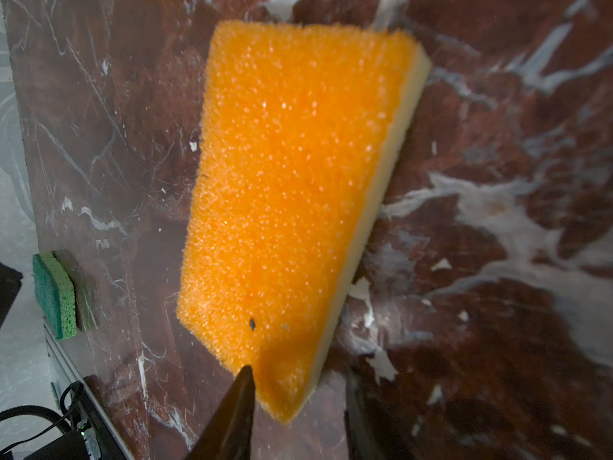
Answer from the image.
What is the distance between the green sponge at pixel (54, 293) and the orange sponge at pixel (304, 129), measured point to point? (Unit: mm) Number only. 401
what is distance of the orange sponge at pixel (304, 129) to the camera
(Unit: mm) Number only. 72
